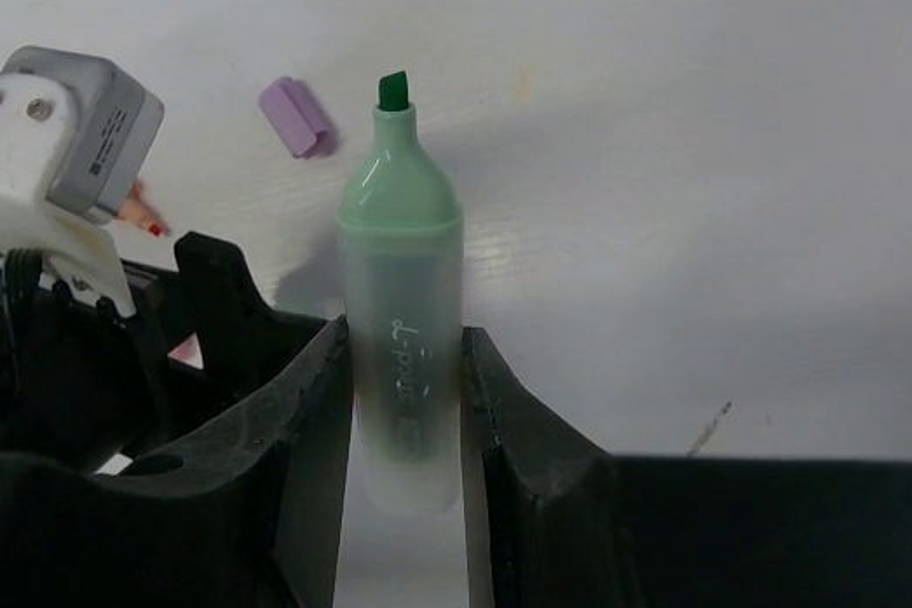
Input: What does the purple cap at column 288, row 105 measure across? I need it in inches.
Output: 1.0in
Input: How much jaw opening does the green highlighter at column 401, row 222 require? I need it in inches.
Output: 0.9in
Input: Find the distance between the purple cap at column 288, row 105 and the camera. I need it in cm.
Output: 34.7cm
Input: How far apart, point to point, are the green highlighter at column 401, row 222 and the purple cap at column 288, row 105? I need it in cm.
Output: 24.8cm
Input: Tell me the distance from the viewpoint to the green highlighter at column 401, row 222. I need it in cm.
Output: 11.9cm
